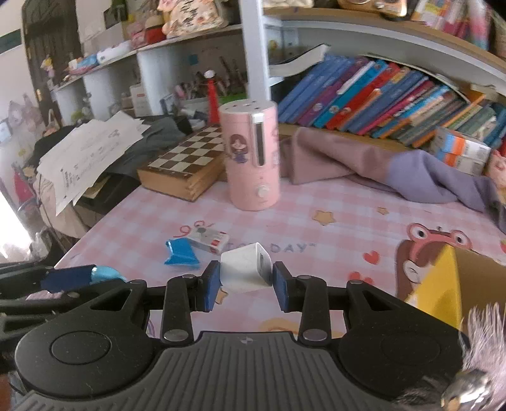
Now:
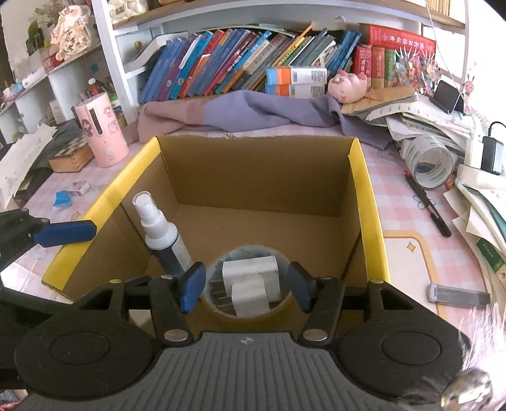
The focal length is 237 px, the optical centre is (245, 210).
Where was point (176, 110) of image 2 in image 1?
[348, 153]
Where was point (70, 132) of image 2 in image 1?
[168, 135]
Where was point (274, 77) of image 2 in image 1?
[450, 144]
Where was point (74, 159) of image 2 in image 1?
[190, 183]
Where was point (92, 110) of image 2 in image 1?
[259, 125]
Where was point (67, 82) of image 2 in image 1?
[159, 68]
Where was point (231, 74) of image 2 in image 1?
[396, 121]
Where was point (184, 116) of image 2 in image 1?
[360, 165]
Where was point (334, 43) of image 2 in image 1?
[494, 118]
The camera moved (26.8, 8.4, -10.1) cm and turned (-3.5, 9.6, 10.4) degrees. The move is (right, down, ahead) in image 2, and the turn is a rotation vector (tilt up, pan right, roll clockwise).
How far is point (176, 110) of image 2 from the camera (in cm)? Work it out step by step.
Match in image 1: (348, 153)
Lens distortion: too large to triangulate
Depth by eye ≈ 52.8 cm
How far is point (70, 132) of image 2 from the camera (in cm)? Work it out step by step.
Match in image 1: (168, 135)
Lens distortion: too large to triangulate
Depth by eye ≈ 59.2 cm
